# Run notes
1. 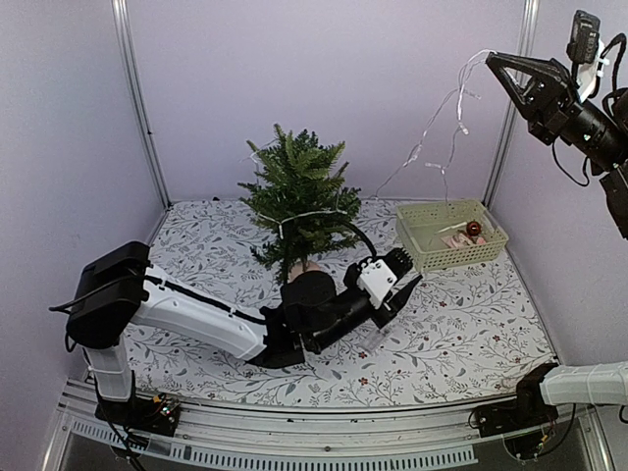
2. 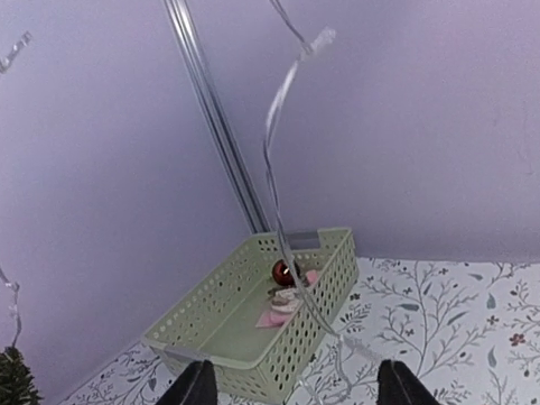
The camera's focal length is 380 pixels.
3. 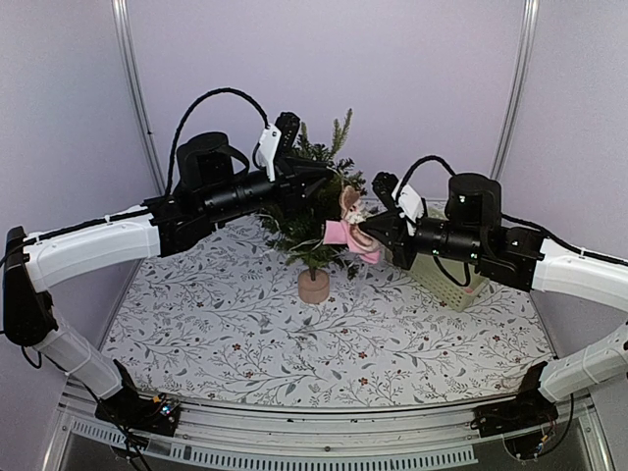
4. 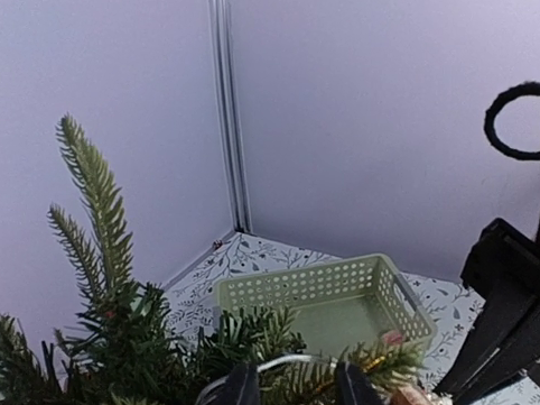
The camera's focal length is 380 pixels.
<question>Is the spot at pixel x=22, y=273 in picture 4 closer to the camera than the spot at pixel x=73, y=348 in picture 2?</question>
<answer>yes</answer>
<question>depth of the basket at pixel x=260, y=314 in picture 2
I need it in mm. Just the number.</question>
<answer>585</answer>
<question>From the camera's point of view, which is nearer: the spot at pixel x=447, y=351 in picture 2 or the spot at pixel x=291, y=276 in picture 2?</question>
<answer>spot at pixel x=447, y=351 in picture 2</answer>
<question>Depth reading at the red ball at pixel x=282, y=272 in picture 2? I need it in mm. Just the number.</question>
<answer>629</answer>
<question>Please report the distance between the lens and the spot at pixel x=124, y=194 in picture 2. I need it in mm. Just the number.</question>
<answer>664</answer>
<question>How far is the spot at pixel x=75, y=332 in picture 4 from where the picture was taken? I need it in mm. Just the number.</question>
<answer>576</answer>
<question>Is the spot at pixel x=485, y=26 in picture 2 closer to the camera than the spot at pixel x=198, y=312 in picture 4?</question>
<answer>yes</answer>
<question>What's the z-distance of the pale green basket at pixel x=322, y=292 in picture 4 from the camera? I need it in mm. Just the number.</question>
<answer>648</answer>
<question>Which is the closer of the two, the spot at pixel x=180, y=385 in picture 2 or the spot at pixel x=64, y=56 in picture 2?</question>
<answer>spot at pixel x=180, y=385 in picture 2</answer>
